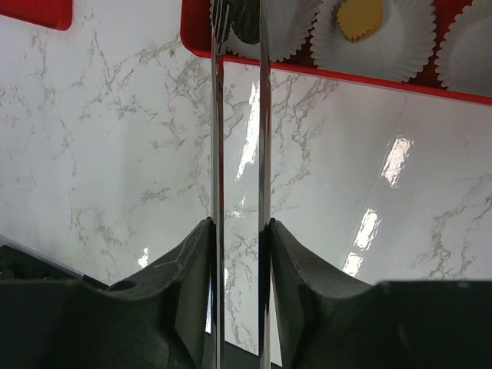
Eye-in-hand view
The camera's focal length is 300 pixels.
1. Would cropping away the left half of the photo leave the paper cup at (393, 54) in it? Answer in JSON.
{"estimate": "yes"}
2. If the paper cup is the target, is a rightward correction in the camera view the wrong move? Answer in JSON.
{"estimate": "no"}
